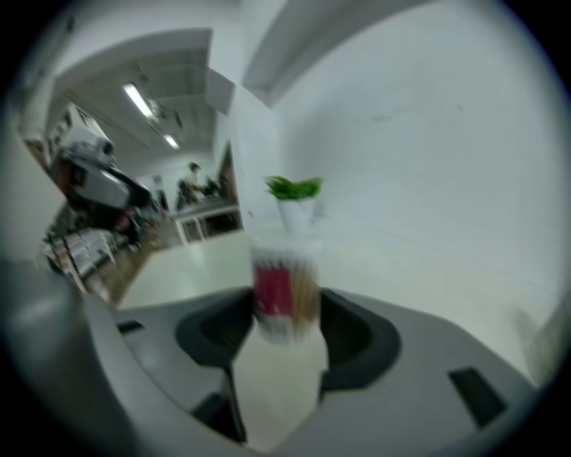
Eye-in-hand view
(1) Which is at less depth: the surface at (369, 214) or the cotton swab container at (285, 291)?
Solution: the cotton swab container at (285, 291)
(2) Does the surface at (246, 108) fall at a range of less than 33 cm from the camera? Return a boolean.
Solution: false
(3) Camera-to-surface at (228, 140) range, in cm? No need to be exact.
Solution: 129 cm
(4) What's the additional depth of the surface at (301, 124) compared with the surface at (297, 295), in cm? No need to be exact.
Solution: 41 cm
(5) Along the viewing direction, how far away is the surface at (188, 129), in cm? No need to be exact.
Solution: 340 cm
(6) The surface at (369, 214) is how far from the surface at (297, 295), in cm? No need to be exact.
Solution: 35 cm
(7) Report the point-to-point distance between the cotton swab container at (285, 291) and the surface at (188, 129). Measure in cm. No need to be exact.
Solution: 582 cm
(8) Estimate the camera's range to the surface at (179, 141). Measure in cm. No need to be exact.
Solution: 370 cm
